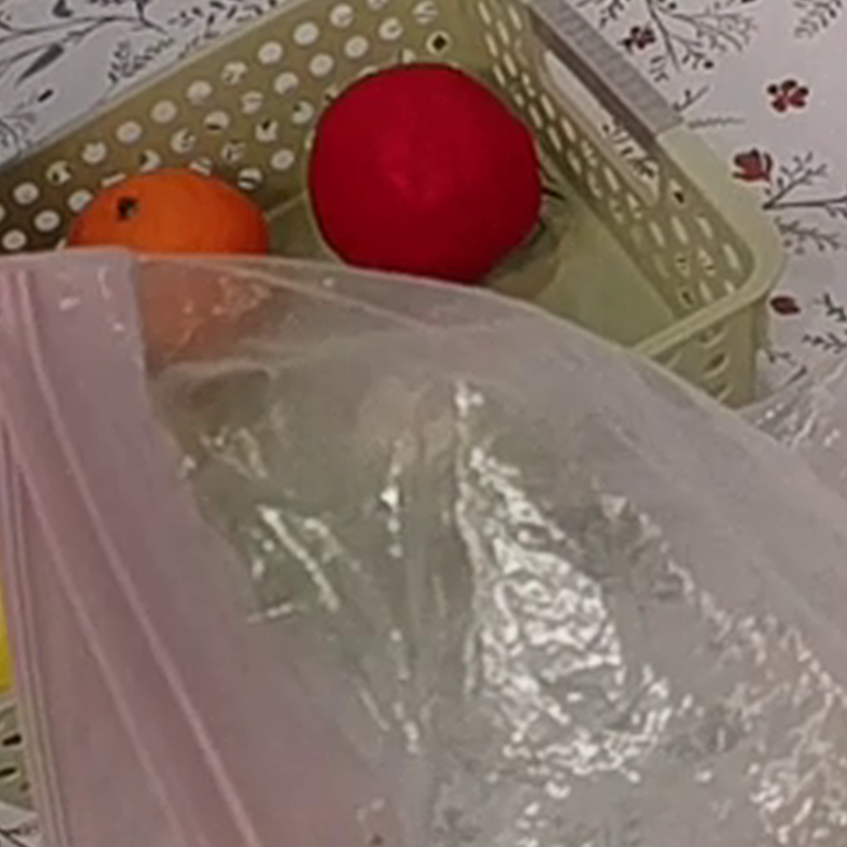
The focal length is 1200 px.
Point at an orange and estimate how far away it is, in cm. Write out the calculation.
Position in the image: (169, 211)
Opposite edges: (82, 211), (260, 211)
Size in pixels = 260 − 82 = 178 px
True size ≈ 6.3 cm
Depth = focal length × true size / size in pixels = 1200 × 6.3 / 178 = 42.5 cm
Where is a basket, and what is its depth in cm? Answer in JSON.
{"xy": [652, 253], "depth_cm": 37.0}
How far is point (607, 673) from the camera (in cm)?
31.3
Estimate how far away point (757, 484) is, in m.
0.314
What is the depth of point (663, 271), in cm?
37.0
